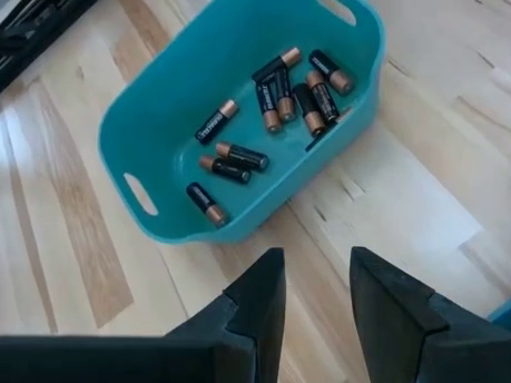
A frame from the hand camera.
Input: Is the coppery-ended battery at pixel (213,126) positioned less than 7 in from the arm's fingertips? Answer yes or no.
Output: no
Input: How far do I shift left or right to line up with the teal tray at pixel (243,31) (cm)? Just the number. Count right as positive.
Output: -4.4
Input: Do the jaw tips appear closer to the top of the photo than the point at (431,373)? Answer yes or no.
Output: yes
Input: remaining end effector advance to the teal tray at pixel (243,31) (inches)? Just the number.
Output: 9.4
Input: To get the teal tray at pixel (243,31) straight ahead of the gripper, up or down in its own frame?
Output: up
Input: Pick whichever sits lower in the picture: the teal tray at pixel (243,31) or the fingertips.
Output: the fingertips
